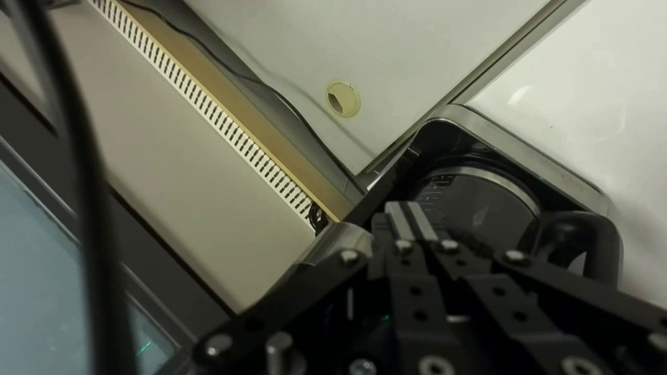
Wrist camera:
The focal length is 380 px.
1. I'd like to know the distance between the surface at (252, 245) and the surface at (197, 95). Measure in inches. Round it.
Approx. 12 in
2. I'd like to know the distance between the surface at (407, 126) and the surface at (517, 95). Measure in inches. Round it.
Approx. 11 in
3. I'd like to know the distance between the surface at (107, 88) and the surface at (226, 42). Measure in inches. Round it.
Approx. 10 in
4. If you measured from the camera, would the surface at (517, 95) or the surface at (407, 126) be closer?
The surface at (517, 95)
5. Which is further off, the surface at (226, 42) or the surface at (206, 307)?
The surface at (226, 42)
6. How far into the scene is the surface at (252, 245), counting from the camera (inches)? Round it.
Approx. 25 in
